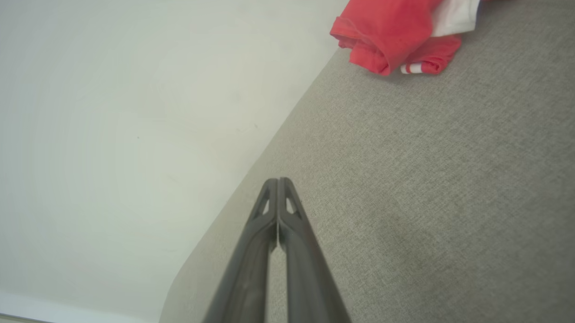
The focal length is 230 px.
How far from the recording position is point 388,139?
0.21m

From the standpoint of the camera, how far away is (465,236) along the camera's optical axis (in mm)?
130

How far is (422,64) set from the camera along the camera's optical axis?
203 mm

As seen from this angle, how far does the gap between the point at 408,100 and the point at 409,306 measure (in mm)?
174

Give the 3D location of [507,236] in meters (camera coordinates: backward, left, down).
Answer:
(-0.115, -0.117, 0.040)

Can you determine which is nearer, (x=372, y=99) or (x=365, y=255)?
(x=365, y=255)

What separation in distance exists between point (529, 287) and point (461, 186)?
0.06 metres

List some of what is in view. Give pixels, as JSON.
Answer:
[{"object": "wall", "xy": [128, 134]}, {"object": "garment", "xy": [384, 27]}]

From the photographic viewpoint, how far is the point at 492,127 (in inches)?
5.77

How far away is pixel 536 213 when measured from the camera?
0.11 m

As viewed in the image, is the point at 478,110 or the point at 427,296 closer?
the point at 427,296

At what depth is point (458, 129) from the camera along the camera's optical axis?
165 millimetres

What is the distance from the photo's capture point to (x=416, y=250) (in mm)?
148

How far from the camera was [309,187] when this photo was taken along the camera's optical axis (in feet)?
0.90

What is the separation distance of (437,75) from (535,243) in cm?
15.5

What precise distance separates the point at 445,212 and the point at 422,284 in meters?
0.05

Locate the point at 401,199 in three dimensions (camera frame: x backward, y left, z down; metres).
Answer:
(-0.173, -0.087, 0.029)

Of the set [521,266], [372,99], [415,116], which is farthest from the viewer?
[372,99]
